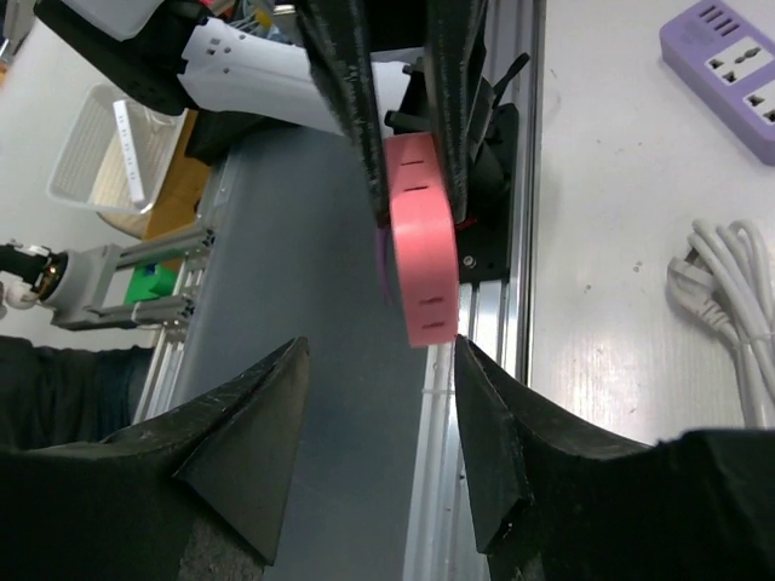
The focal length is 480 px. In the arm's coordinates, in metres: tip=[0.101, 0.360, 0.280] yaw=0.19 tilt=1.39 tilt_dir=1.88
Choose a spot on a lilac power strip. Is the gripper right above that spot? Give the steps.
Lilac power strip: pixel (717, 51)
Where the gripper would land: (593, 454)
Error right in the picture ~ 0.158 m
Error up in the picture ~ 0.290 m
Picture right, in the arm's axes = (cos(yaw), sin(yaw)) = (cos(0.19), sin(0.19)) = (0.982, 0.189)
Picture up, in the arm's axes = (-sin(yaw), cos(yaw)) = (-0.189, 0.982)
Move = error right * picture right + error up * picture up = 0.158 * (0.982, 0.189) + 0.290 * (-0.189, 0.982) = (0.100, 0.315) m
Target = tip + move = (0.101, 0.360) + (0.100, 0.315) = (0.201, 0.675) m
Distance to move = sqrt(0.100**2 + 0.315**2) = 0.330 m
Lined up (within 0.02 m)? 0.330 >= 0.02, so no
